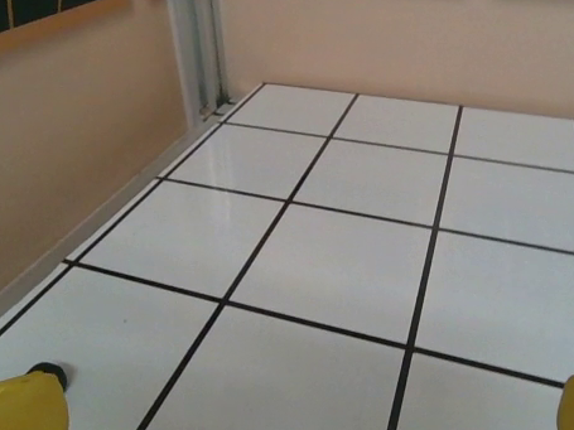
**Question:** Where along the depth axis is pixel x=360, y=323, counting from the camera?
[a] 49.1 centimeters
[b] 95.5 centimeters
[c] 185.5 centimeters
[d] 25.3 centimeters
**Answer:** d

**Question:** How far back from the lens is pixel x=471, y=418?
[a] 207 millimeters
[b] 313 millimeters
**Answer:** a

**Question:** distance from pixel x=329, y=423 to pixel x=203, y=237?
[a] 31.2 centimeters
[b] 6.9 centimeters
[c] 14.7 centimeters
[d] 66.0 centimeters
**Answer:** c

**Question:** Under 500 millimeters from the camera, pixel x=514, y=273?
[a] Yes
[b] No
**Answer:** a

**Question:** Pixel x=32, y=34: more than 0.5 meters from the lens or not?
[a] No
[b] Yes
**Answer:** a

